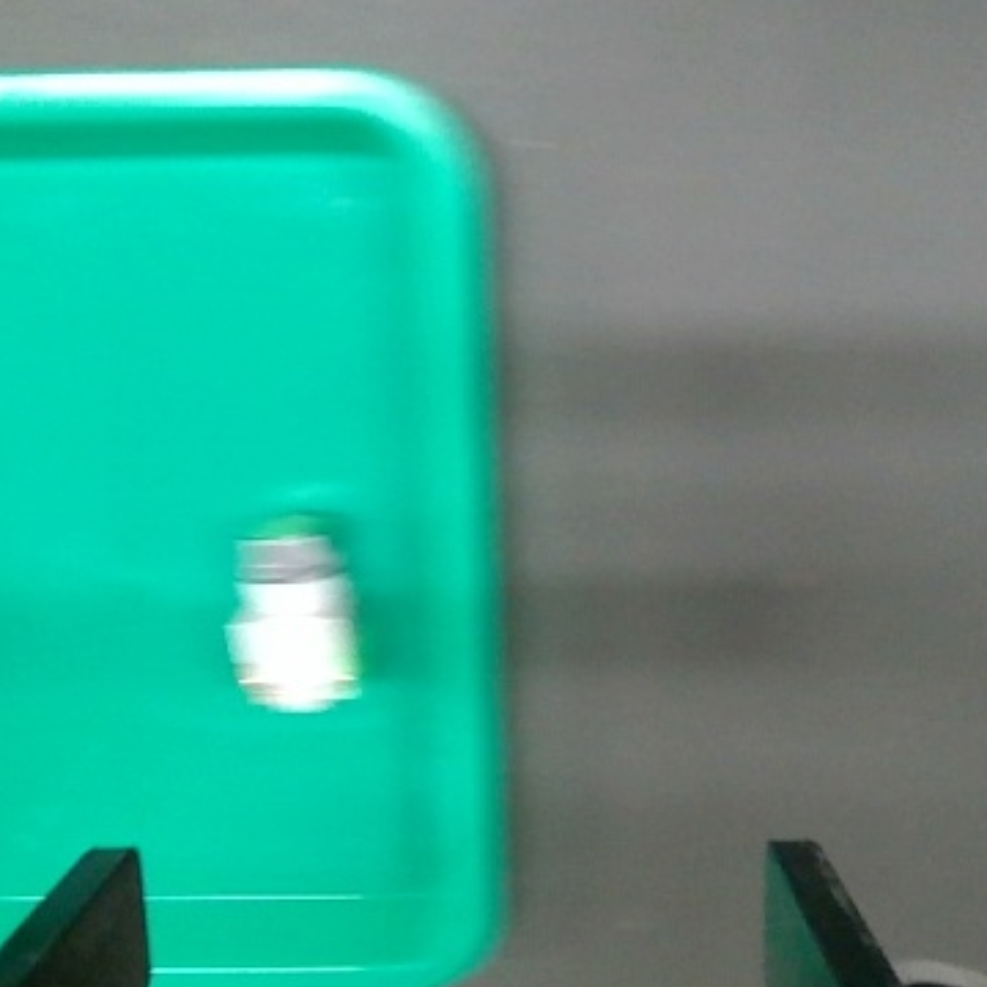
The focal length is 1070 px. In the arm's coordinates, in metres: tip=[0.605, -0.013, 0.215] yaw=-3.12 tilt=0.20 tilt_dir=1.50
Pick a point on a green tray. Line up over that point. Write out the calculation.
Green tray: at (4, 344)
Spot straight below the gripper: (508, 514)
Gap right in the picture ≈ -0.169 m
Gap up in the picture ≈ 0.064 m
Picture right, in the arm's axes = (cos(yaw), sin(yaw)) = (cos(-3.12), sin(-3.12)) = (-1.000, -0.022)
Picture up, in the arm's axes = (-sin(yaw), cos(yaw)) = (0.022, -1.000)
Move = gap right * picture right + gap up * picture up = -0.169 * (-1.000, -0.022) + 0.064 * (0.022, -1.000) = (0.170, -0.060) m
Goal = tip + move = (0.605, -0.013) + (0.170, -0.060) = (0.775, -0.073) m
Distance to move = sqrt(0.170^2 + (-0.060)^2) = 0.180 m
Lined up before moving (within 0.02 m)? 0.180 >= 0.02, so no
